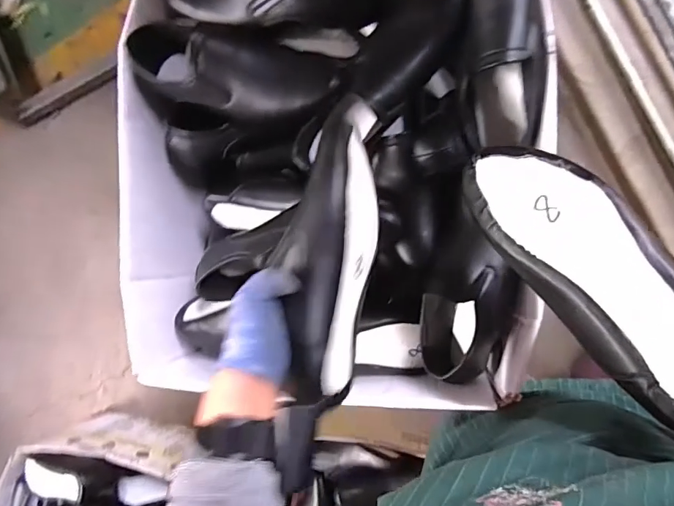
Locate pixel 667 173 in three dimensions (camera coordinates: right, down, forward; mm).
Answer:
(876, -212, 1101)

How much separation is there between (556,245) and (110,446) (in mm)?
1142

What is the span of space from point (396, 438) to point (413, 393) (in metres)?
0.435

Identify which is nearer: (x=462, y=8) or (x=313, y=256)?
(x=313, y=256)

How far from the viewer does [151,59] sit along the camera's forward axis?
661 millimetres

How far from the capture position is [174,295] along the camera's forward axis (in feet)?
2.431

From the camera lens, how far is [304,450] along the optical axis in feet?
1.222

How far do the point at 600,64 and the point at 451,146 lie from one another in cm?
93.2

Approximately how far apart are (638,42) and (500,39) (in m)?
0.895

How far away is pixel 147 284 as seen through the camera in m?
0.690

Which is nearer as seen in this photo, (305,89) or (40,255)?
(305,89)

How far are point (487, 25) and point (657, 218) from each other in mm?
953

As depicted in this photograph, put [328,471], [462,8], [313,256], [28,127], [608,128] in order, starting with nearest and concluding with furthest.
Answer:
[313,256], [462,8], [328,471], [608,128], [28,127]

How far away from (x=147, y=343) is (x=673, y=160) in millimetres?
1213

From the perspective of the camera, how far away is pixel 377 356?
640 mm

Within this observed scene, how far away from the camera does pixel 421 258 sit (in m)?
0.633

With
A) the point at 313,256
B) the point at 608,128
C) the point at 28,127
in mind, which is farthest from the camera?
the point at 28,127

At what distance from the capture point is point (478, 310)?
555 millimetres

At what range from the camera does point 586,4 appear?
106.9 cm

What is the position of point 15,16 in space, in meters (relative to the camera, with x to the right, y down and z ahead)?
(-1.045, -0.775, 1.565)

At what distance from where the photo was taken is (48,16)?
1598 millimetres

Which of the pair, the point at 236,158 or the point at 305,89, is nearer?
the point at 305,89

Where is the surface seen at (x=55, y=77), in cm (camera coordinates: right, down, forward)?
(-90.2, -56.7, 152.7)
